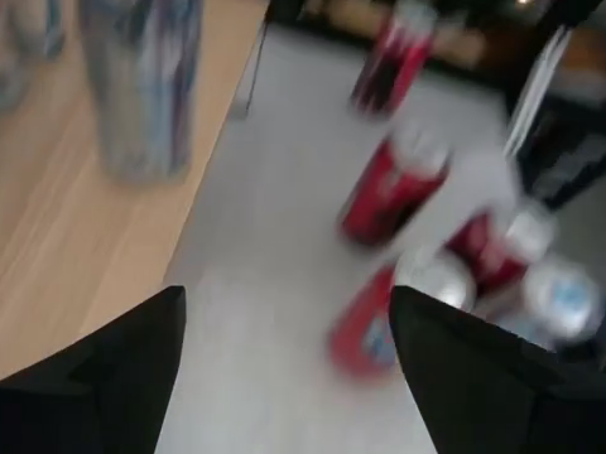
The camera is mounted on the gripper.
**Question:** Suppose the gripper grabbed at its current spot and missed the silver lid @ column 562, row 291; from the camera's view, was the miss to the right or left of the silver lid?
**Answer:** left

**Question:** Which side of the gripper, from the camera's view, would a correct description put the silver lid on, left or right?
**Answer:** right

